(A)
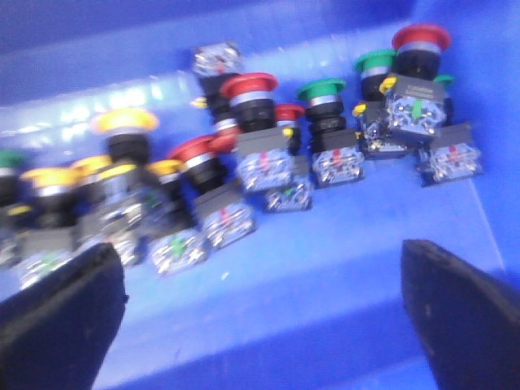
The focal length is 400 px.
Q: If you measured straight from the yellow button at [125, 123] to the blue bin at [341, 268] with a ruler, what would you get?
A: As the crow flies, the yellow button at [125, 123] to the blue bin at [341, 268] is 0.185 meters.
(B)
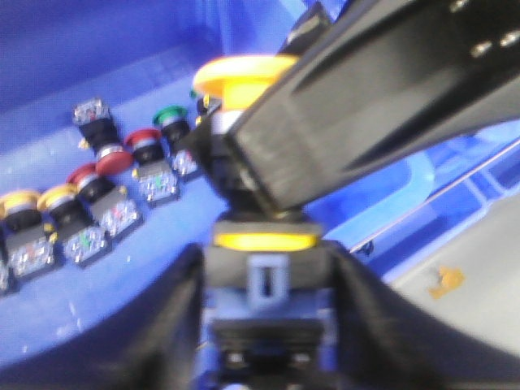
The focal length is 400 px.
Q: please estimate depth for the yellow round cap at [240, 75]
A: From the viewpoint of this photo, the yellow round cap at [240, 75] is 0.098 meters away.
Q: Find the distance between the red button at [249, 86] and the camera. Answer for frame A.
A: The red button at [249, 86] is at a depth of 0.266 meters.
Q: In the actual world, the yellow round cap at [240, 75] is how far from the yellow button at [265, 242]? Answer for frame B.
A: The yellow round cap at [240, 75] and the yellow button at [265, 242] are 0.042 meters apart.
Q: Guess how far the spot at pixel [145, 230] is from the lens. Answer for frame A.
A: The camera sees the spot at pixel [145, 230] at a depth of 0.248 meters.
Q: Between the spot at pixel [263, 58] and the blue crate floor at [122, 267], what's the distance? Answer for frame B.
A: The blue crate floor at [122, 267] lies at a distance from the spot at pixel [263, 58] of about 0.342 meters.
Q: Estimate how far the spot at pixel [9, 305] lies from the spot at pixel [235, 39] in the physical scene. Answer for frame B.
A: The 3D distance between the spot at pixel [235, 39] and the spot at pixel [9, 305] comes to 0.342 meters.
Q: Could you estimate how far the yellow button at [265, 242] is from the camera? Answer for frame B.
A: Relative to the camera, the yellow button at [265, 242] sits at a depth of 0.100 meters.
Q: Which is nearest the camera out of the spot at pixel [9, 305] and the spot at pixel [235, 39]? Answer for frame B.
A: Depth-wise, of the spot at pixel [9, 305] and the spot at pixel [235, 39], the nearer is the spot at pixel [9, 305].
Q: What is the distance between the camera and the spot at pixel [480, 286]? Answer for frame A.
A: From the look of it, the spot at pixel [480, 286] is 0.074 meters from the camera.
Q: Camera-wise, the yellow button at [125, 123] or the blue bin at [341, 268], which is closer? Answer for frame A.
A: Checking the yellow button at [125, 123] against the blue bin at [341, 268], the one with less depth is the yellow button.
